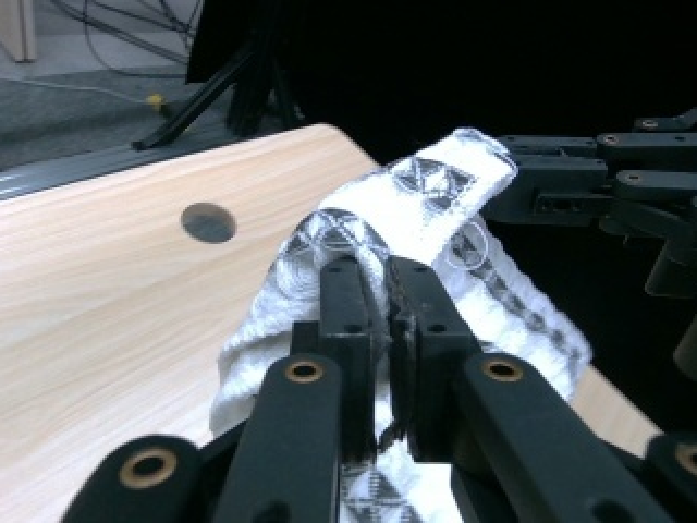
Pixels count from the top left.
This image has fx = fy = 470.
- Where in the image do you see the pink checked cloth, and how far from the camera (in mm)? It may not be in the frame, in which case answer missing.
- missing
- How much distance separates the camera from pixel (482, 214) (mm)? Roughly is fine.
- It's about 173 mm away.
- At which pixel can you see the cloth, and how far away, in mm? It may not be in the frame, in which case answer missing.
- (438, 186), 137 mm
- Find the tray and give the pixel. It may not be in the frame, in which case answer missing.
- missing
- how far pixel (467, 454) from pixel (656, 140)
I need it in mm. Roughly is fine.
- Close to 161 mm.
